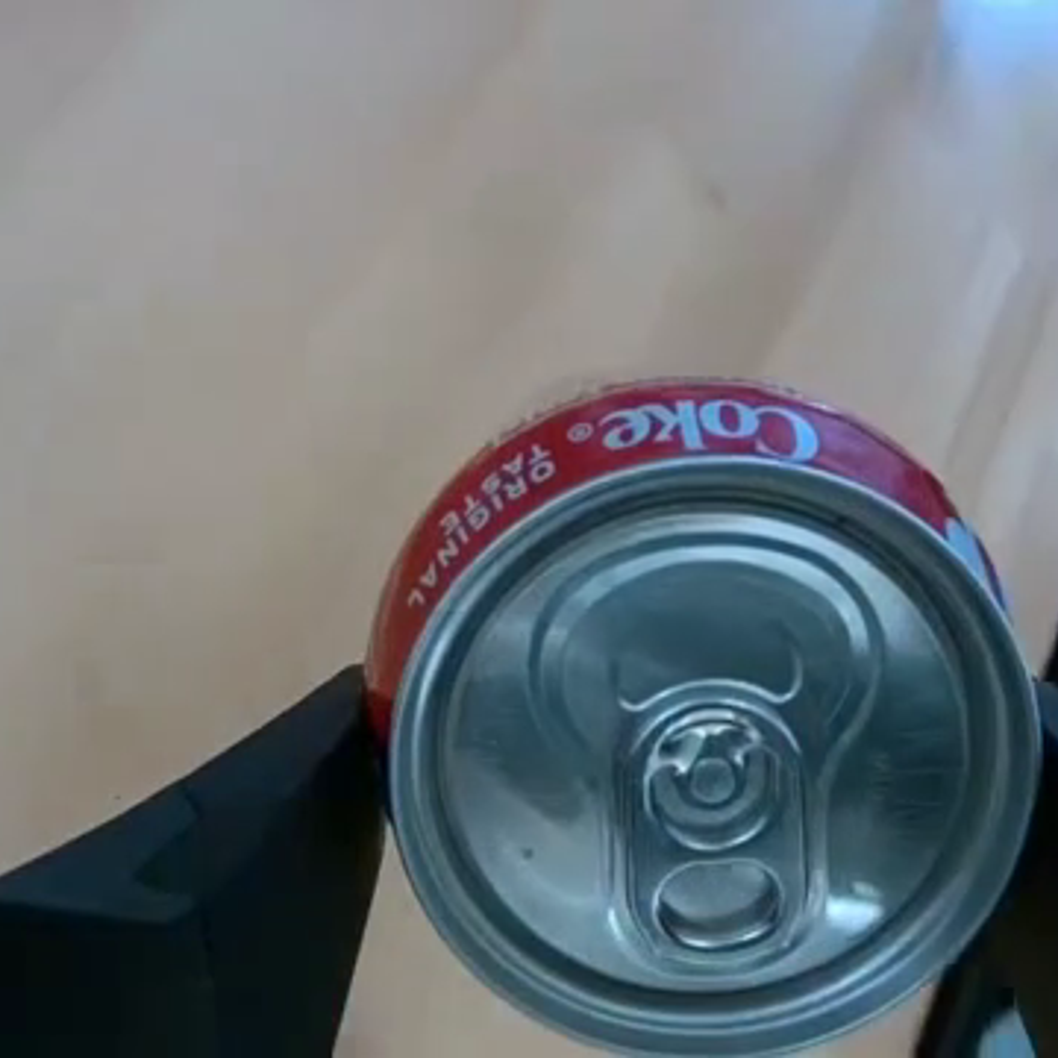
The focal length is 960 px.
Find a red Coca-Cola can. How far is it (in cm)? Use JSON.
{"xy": [703, 686], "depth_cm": 8.0}
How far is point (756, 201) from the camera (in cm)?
37.0
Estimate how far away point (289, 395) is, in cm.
28.9
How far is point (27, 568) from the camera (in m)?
0.255
